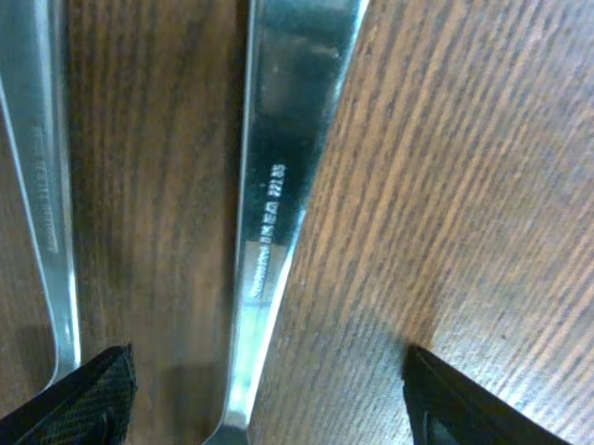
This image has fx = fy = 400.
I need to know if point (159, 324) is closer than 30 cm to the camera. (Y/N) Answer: Y.
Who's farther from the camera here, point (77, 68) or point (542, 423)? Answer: Point (542, 423).
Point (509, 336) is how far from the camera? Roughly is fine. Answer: 9 cm.
